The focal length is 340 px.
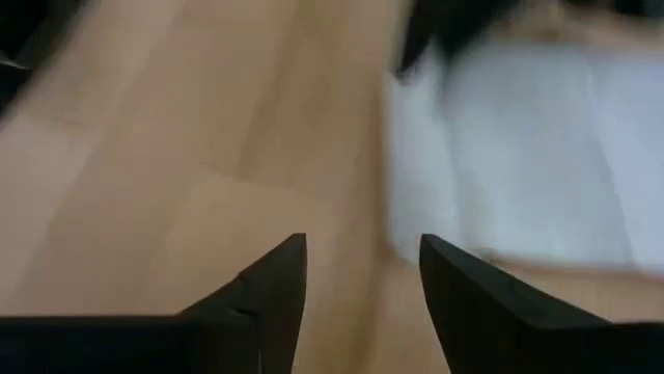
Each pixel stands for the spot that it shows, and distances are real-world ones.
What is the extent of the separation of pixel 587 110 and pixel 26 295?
26.6cm

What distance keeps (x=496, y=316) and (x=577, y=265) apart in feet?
0.364

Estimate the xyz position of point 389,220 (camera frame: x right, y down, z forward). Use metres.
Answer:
(0.025, 0.014, 0.147)

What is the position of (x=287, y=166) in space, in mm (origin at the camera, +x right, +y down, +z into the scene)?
(-20, -10, 153)

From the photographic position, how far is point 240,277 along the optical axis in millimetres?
73

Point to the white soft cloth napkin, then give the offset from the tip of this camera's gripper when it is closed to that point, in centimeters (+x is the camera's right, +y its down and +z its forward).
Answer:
(519, 156), offset (7.9, -3.4, 5.1)

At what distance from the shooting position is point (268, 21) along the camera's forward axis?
181 millimetres

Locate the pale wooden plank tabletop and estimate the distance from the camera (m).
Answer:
(197, 178), 0.149 m

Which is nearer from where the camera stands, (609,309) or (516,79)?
(609,309)

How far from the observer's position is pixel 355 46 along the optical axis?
0.178 metres

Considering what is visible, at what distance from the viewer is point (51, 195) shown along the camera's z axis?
0.143m

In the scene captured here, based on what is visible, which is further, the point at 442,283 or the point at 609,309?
the point at 609,309

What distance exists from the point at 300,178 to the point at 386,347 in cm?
7.8

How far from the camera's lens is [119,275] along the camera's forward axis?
0.440 ft

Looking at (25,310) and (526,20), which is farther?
(526,20)

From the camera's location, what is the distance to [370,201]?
0.492 ft

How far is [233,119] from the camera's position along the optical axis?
6.29 inches

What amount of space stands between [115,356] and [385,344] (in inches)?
4.46

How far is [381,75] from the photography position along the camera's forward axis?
0.172m
